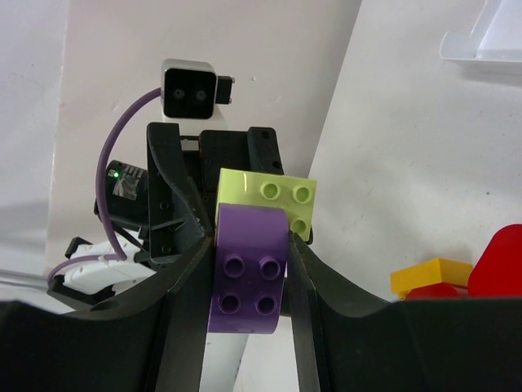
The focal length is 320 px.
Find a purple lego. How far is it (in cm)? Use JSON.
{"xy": [253, 233], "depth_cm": 13.9}
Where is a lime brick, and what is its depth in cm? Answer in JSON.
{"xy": [249, 188], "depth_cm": 15.6}
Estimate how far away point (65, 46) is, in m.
0.632
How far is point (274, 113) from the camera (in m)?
0.735
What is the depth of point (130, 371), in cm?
5.8
